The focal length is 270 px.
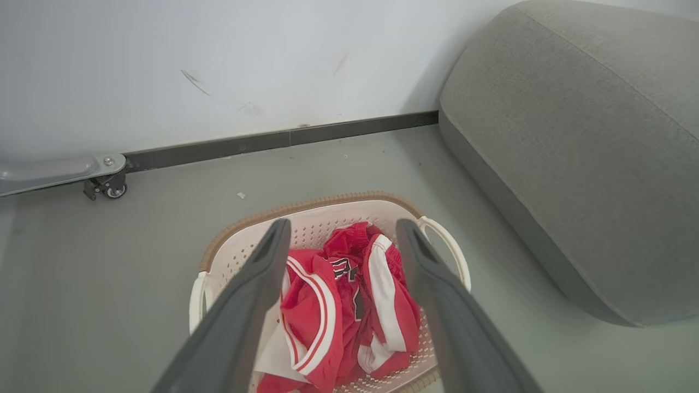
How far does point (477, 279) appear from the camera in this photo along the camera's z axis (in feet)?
1.610

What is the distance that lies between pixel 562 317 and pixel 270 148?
66.6 cm

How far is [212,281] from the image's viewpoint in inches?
11.47

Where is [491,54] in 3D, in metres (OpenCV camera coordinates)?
(0.255, -0.244, 0.472)

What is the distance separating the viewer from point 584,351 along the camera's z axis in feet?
1.447

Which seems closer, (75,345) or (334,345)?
(334,345)

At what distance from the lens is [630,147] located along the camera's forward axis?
325mm

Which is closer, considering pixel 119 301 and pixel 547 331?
pixel 119 301

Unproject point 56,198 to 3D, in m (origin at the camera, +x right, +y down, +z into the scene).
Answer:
(-0.525, 0.016, 0.446)

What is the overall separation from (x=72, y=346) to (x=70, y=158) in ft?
0.954

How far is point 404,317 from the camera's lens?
1.058ft

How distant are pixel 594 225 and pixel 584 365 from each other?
257 mm

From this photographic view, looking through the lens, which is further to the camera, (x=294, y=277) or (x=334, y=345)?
(x=294, y=277)

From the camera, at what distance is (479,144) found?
21.04 inches

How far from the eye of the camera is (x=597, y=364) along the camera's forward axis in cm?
43.1

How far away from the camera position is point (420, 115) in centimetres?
70.8

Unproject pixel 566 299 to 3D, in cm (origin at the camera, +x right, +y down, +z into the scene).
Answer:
(41.6, 21.2, 49.5)

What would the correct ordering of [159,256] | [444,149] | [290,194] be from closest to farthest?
1. [159,256]
2. [290,194]
3. [444,149]

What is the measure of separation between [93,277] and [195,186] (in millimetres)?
207

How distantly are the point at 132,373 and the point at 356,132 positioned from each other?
59.0 centimetres

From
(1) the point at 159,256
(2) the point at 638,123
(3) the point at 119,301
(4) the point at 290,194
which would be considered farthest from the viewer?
(4) the point at 290,194

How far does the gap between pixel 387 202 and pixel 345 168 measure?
0.236 meters

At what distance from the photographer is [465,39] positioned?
1.823 ft
